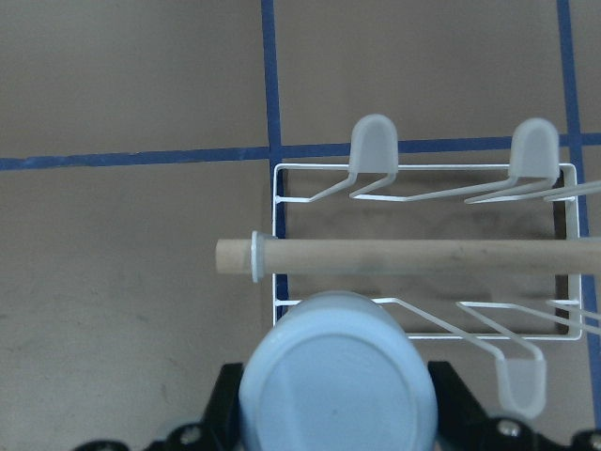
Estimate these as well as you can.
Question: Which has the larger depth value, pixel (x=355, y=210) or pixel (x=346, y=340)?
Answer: pixel (x=355, y=210)

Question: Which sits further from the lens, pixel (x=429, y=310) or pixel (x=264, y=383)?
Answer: pixel (x=429, y=310)

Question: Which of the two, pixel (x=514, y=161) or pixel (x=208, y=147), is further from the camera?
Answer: pixel (x=208, y=147)

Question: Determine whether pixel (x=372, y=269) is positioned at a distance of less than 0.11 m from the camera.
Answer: no

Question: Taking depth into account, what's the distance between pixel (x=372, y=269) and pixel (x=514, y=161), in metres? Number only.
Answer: 0.079

